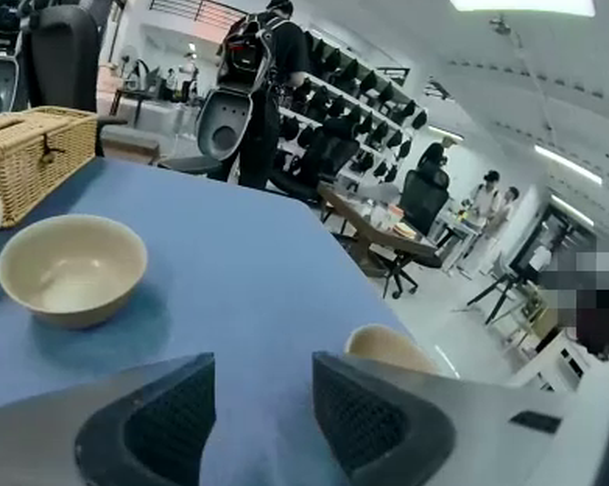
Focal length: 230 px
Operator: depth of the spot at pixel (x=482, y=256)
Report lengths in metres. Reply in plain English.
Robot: About 3.8 m.
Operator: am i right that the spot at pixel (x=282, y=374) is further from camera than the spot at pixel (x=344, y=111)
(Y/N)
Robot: N
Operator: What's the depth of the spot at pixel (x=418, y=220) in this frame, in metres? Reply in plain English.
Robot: Depth: 2.2 m.
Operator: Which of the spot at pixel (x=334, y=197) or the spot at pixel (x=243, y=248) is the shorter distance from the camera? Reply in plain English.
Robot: Closer: the spot at pixel (x=243, y=248)
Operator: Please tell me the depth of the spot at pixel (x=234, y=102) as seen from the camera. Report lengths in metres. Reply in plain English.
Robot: That's 1.2 m.
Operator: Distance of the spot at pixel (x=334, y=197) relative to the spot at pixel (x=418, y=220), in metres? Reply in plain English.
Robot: About 1.3 m.
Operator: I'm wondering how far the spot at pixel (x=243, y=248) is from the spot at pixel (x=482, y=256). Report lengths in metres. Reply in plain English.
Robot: Straight line: 4.7 m.
